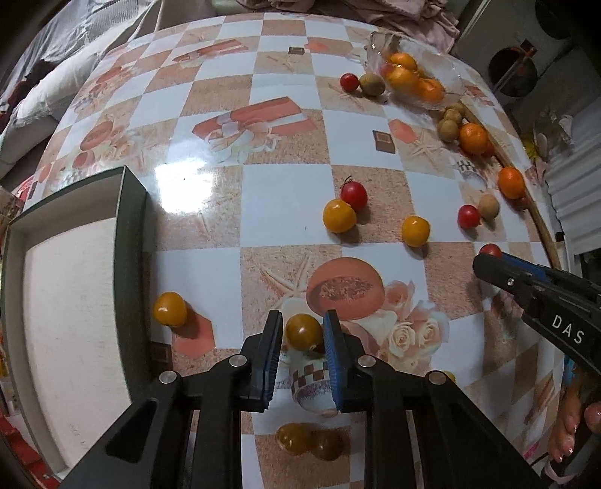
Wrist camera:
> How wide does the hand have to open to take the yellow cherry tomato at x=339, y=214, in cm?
2.2 centimetres
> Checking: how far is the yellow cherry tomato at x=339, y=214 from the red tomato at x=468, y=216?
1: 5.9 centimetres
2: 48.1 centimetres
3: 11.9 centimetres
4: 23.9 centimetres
3
